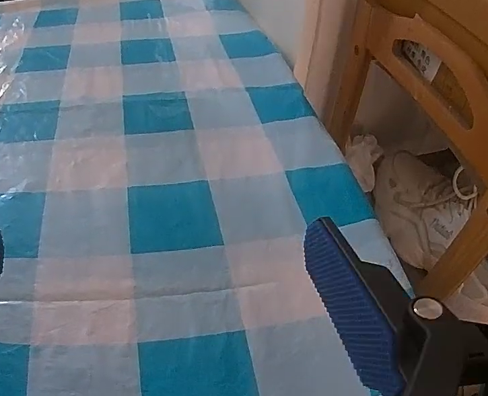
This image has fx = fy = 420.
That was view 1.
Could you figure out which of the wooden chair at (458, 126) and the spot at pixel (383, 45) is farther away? spot at pixel (383, 45)
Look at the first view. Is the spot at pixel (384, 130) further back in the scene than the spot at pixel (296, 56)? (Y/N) Y
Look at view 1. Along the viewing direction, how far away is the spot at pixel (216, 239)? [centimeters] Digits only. 23.5
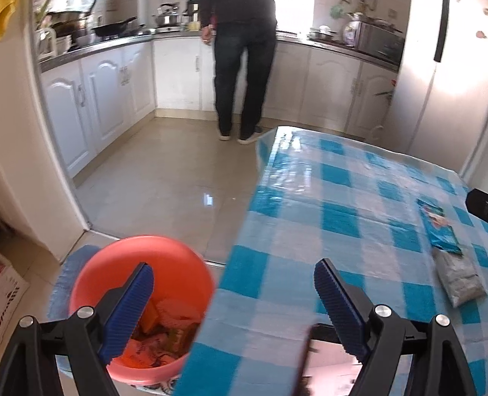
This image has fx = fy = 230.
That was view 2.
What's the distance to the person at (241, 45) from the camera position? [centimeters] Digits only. 115.2
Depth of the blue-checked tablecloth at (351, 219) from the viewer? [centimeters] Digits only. 29.6
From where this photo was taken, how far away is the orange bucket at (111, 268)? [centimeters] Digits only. 31.2
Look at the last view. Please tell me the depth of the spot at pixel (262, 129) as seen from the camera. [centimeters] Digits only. 180.0
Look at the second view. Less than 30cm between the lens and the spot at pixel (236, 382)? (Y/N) Y
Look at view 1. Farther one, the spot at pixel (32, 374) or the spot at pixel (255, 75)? spot at pixel (255, 75)
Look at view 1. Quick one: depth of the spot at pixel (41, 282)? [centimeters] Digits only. 19.8
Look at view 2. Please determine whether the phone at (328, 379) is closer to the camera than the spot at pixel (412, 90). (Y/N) Y
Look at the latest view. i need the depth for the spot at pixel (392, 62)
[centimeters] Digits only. 131.4
